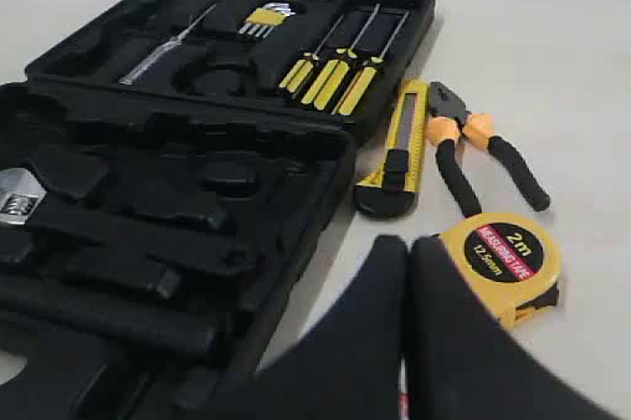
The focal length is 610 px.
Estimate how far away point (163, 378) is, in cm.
27.6
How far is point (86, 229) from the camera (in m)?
0.329
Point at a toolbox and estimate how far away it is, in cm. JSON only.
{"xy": [175, 177], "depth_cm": 38.5}
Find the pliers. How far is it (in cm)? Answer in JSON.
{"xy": [451, 121], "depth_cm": 41.2}
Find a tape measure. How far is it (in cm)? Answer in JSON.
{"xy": [507, 257], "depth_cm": 30.8}
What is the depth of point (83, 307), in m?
0.286
